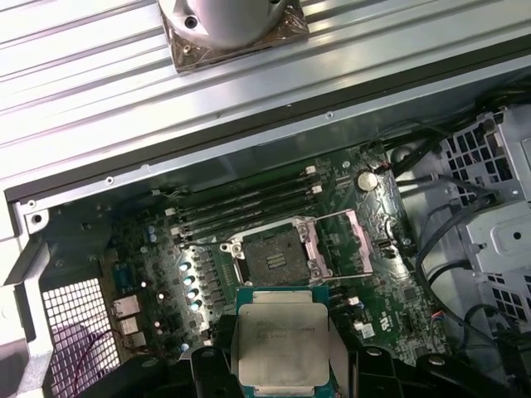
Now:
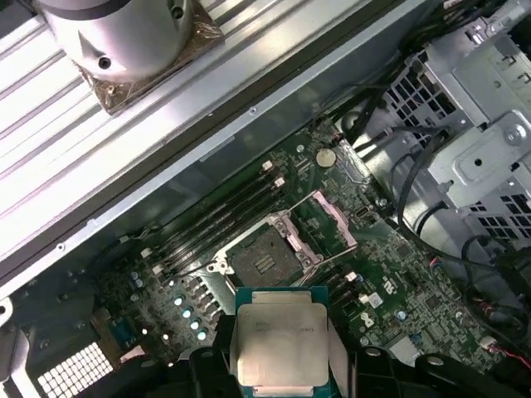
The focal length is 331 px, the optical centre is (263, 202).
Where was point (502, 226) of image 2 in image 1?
[514, 304]
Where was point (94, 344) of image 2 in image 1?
[95, 280]
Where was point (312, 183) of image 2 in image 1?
[346, 201]
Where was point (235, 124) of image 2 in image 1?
[307, 122]
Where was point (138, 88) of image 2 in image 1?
[213, 56]
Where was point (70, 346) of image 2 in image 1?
[77, 274]
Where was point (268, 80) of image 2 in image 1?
[353, 92]
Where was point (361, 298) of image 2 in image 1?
[356, 325]
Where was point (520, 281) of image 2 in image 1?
[518, 363]
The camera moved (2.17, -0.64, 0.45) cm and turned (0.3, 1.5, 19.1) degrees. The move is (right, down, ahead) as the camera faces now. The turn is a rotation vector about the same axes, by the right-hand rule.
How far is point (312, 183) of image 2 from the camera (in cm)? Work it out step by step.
Match in image 1: (346, 201)
Lens distortion: small
With the camera's turn undone = (346, 201) rotated by (-0.3, -1.5, -19.1) degrees = (332, 177)
Shift in x = 332 - 312 = 20 px
Pixels from centre = 332 - 263 = 69 px
Depth = (focal length * move right - pixels from centre * move ahead) / shift = (331 * 2.17 - 69 * 0.45) / 20 = (718.27 - 31.05) / 20 = 687.22 / 20 = 34.4 cm
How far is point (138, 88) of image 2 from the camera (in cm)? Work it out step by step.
Match in image 1: (213, 56)
Lens distortion: small
With the camera's turn undone = (213, 56) rotated by (-0.3, -1.5, -19.1) degrees = (159, 83)
Shift in x = 159 - 138 = 21 px
Pixels from centre = 159 - 263 = -104 px
Depth = (focal length * move right - pixels from centre * move ahead) / shift = (331 * 2.17 - (-104) * 0.45) / 21 = (718.27 - (-46.8)) / 21 = 765.07 / 21 = 36.4 cm
